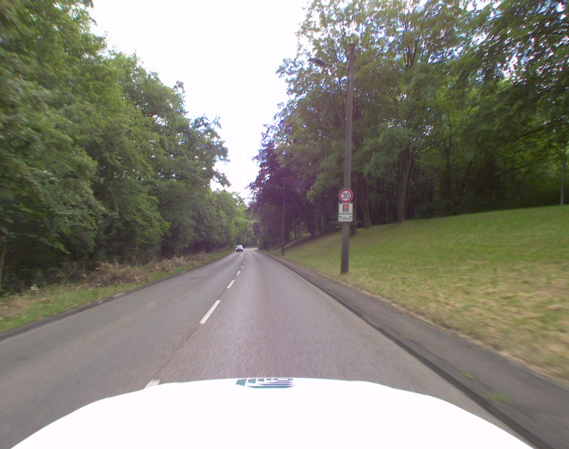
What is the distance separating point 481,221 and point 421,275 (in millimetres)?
9487

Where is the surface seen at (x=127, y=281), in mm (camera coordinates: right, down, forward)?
(-6185, 2195, 13214)

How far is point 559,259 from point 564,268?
0.70m

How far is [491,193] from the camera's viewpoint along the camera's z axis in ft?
105

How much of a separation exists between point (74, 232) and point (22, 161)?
234 inches

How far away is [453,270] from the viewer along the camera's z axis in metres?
10.7

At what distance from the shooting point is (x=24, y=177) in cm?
827

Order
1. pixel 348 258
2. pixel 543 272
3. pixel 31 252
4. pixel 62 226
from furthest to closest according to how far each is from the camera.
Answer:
pixel 348 258, pixel 31 252, pixel 62 226, pixel 543 272

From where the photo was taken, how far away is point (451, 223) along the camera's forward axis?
21117mm

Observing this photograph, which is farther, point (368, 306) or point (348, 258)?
point (348, 258)

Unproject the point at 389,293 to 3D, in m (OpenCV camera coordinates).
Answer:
(2.76, 1.84, 9.53)

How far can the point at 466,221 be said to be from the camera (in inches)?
785

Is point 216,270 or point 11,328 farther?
point 216,270

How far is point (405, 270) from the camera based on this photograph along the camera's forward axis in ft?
41.2

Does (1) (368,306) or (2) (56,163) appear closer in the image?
(1) (368,306)

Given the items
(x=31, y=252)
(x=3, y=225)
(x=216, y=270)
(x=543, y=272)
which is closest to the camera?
(x=543, y=272)

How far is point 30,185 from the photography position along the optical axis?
936cm

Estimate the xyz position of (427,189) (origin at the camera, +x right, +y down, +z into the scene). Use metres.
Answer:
(20.94, -5.05, 54.56)

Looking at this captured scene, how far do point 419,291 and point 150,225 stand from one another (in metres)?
15.1

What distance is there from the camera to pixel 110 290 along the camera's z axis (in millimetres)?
11387

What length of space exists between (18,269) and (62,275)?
150 cm

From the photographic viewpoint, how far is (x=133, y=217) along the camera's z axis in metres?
16.9

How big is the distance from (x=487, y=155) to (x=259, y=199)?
3542 cm
